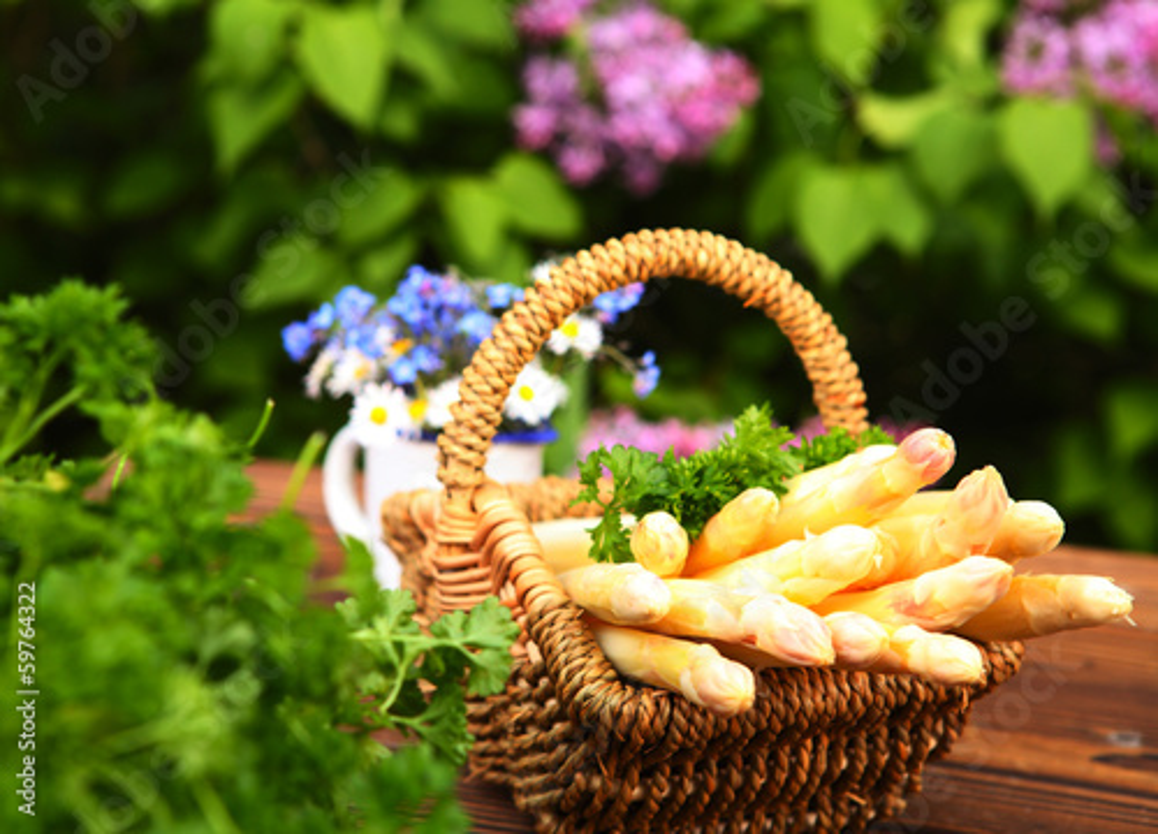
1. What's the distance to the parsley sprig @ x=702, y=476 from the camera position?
roughly 65.9 centimeters
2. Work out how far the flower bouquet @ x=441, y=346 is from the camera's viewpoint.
roughly 83.8 centimeters
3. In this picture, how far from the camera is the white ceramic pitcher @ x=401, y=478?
roughly 83.1 centimeters
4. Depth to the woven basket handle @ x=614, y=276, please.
roughly 69.1 centimeters
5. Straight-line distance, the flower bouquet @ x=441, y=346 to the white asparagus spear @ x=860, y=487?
roughly 25.7 centimeters
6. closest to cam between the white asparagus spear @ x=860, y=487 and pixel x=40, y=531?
pixel x=40, y=531
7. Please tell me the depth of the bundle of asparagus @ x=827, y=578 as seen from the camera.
roughly 62.4 centimeters
